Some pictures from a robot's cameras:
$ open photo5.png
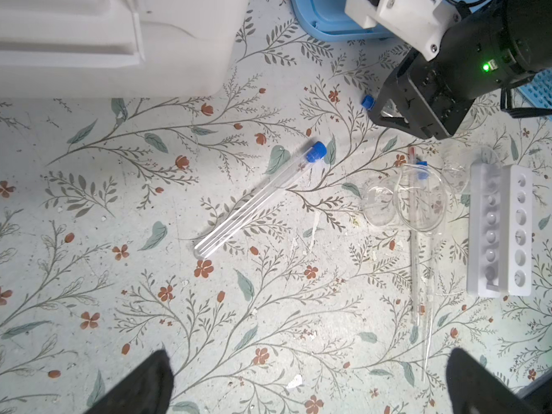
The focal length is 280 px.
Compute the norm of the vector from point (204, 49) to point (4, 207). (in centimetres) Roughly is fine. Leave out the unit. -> 20
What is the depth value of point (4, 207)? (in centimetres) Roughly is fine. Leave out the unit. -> 24
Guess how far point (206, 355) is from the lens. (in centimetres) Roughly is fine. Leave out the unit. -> 26
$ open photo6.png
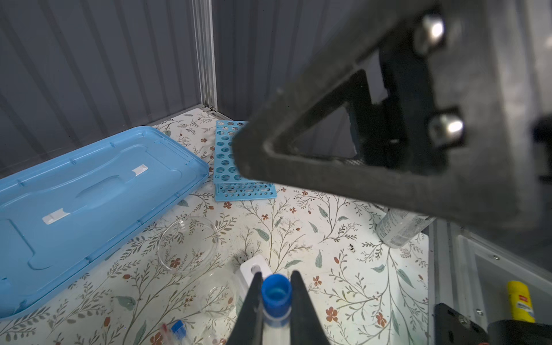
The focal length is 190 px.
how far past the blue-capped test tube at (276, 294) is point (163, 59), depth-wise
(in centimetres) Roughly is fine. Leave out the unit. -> 43
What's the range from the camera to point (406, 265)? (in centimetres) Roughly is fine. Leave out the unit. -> 36
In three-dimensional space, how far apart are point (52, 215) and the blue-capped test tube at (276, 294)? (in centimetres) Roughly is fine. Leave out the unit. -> 43
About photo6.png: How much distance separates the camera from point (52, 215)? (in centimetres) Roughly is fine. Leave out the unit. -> 31
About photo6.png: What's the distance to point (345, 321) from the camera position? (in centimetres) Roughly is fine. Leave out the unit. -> 29
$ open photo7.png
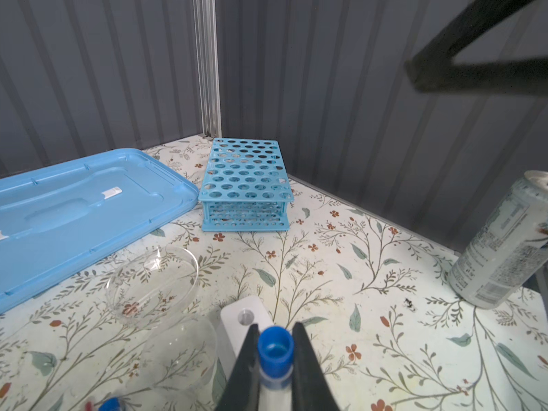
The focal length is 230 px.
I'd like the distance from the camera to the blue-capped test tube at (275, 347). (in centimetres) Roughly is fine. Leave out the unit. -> 8
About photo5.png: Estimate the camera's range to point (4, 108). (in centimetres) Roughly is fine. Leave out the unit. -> 25
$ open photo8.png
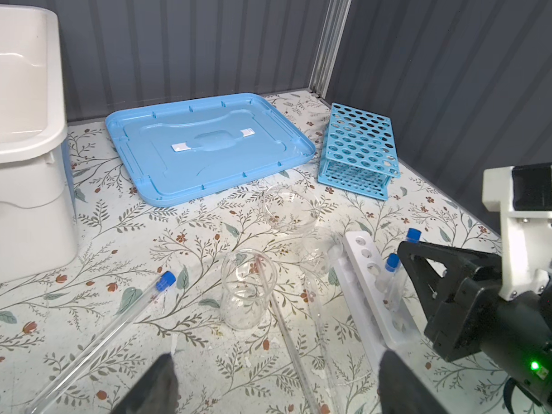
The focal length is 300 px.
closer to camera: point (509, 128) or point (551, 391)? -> point (551, 391)
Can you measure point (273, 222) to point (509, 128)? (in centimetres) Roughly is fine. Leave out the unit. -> 45
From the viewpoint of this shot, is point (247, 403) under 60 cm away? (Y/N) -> Y.
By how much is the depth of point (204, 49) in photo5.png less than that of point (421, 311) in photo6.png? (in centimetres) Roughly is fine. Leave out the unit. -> 12
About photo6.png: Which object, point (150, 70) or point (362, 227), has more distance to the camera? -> point (150, 70)
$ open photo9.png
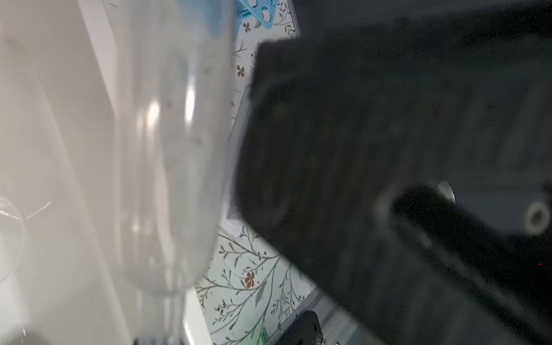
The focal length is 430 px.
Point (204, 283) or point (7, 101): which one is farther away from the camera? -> point (204, 283)
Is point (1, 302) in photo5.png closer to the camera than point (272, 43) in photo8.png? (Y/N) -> Y.
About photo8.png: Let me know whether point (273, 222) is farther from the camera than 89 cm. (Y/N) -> N.
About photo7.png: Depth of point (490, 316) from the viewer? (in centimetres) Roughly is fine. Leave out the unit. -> 27
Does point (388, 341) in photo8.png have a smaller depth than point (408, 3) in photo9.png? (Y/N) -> Y.
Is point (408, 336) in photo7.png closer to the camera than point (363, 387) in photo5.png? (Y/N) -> Y.
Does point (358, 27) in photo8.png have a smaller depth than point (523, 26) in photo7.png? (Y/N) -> N.
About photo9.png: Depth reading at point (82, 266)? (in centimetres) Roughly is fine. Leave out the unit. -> 22
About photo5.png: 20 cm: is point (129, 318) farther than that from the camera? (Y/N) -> Y.
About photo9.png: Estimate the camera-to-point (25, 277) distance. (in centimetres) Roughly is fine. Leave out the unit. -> 28
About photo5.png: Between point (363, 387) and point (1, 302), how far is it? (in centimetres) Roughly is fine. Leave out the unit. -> 33
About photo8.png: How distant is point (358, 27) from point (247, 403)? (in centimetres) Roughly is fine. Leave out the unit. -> 76
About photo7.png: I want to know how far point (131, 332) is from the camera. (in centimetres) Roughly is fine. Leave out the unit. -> 22
